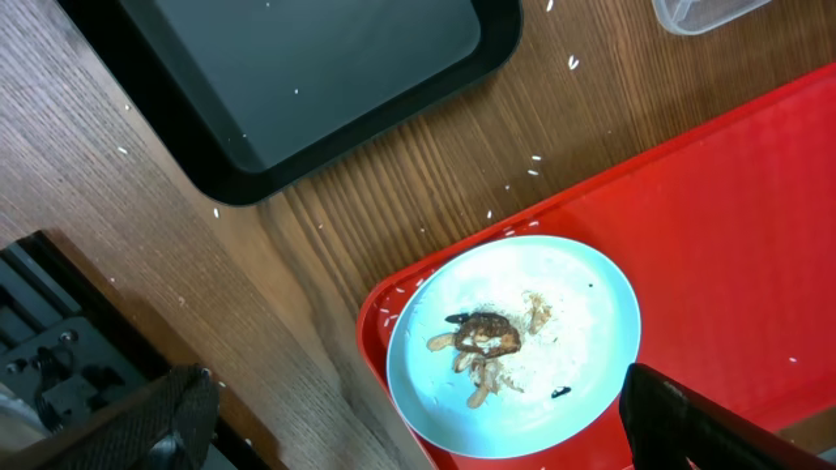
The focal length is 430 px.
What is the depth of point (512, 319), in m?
0.299
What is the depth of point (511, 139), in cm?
27.0
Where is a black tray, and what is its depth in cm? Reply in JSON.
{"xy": [239, 165], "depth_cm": 25.1}
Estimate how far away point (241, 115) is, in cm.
24.3
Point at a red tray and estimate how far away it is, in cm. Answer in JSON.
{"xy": [707, 214], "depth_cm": 30.4}
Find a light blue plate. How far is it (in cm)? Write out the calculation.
Position in the image: (506, 430)
Endpoints: (389, 347), (638, 347)
Size in pixels = 638 - 389 = 249 px
Real size ≈ 18.1 cm
Distance from the camera = focal length × real size / size in pixels = 430 × 18.1 / 249 = 31.3 cm
